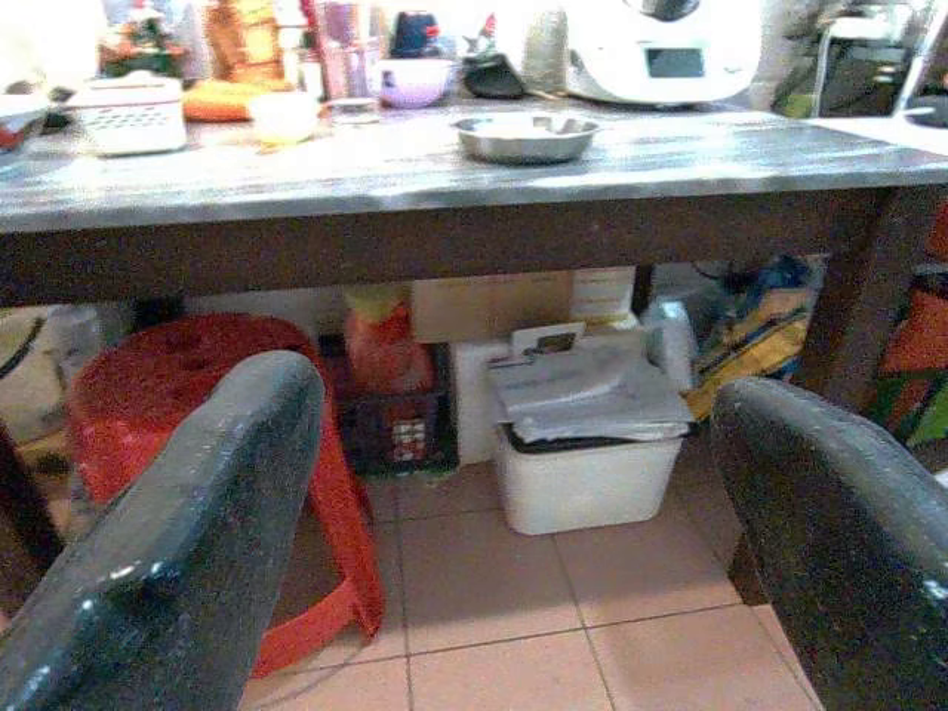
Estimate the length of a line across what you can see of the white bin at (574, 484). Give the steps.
Actual size ≈ 30.5 cm
Edge pixels: (499, 480), (665, 490)
Size in pixels = √((665 − 499)² + (490 − 480)²) = 166 px
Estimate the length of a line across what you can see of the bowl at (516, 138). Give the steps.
Actual size ≈ 12.9 cm
Edge pixels: (459, 138), (591, 138)
Size in pixels = 591 − 459 = 132 px
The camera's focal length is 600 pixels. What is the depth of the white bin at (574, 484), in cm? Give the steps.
Depth = focal length × actual size ÷ size in pixels = 600 × 30.5 ÷ 166 = 110.2 cm
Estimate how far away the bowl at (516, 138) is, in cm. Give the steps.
Depth = focal length × actual size ÷ size in pixels = 600 × 12.9 ÷ 132 = 58.6 cm
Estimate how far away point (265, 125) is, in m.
0.67
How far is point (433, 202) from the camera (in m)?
0.51
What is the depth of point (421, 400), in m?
1.19
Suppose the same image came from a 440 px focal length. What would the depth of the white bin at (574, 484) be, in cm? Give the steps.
Depth = focal length × actual size ÷ size in pixels = 440 × 30.5 ÷ 166 = 80.8 cm
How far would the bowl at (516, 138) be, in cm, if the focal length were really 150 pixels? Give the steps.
Depth = focal length × actual size ÷ size in pixels = 150 × 12.9 ÷ 132 = 14.7 cm
